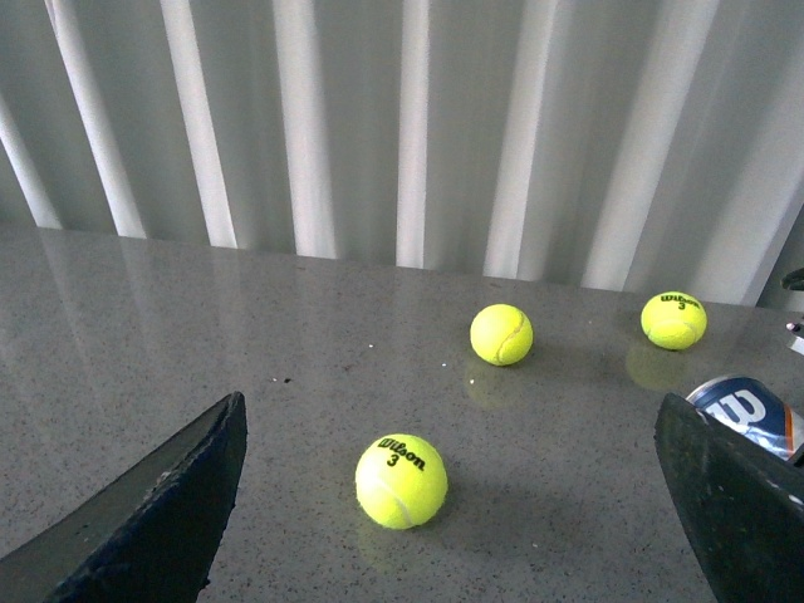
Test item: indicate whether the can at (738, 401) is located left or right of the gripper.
right
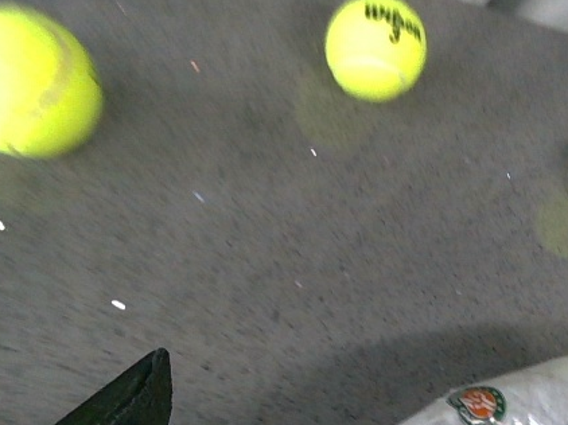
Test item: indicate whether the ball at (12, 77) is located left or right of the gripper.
left
